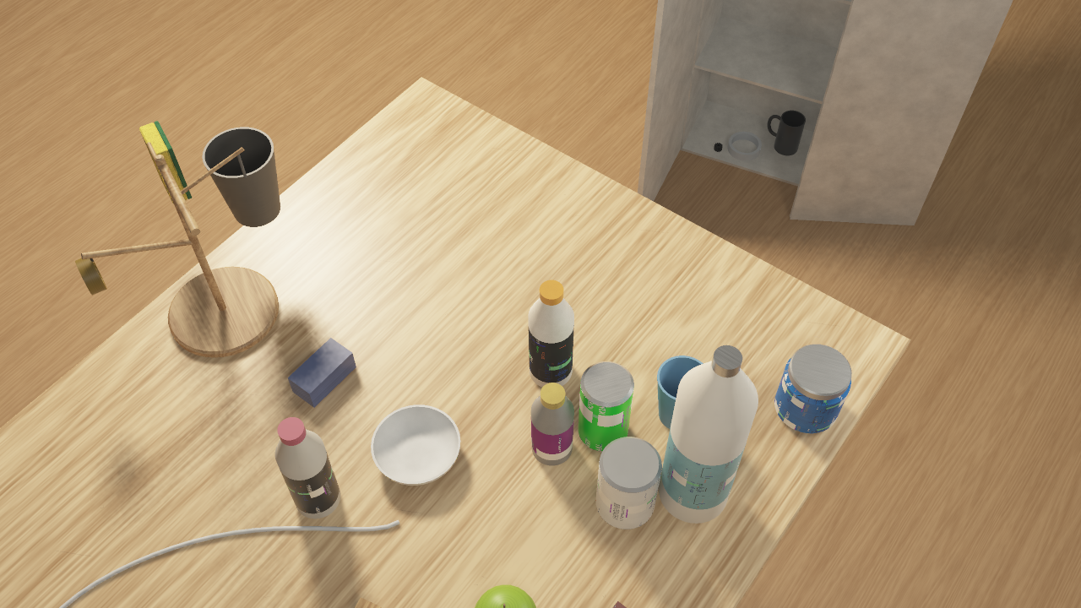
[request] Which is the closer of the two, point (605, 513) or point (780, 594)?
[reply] Point (605, 513).
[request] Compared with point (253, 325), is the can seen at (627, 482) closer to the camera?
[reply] Yes.
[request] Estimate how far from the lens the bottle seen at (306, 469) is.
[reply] 1.21 m.
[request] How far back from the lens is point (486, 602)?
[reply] 1.18 m.
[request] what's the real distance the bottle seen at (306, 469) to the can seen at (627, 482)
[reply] 0.37 m.
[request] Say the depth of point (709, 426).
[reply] 1.12 m.
